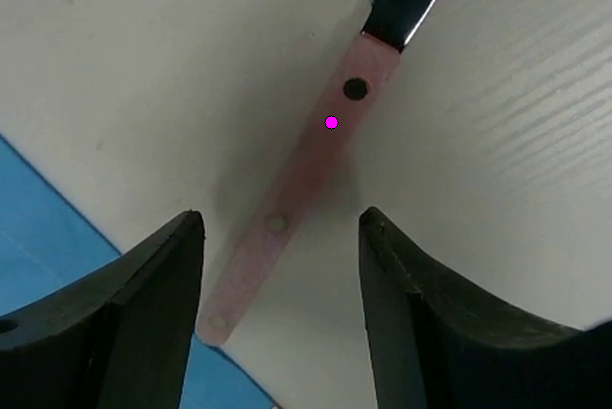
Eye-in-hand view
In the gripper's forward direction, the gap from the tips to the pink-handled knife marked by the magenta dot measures 19mm.
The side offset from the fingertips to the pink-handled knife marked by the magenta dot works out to 14mm to the right.
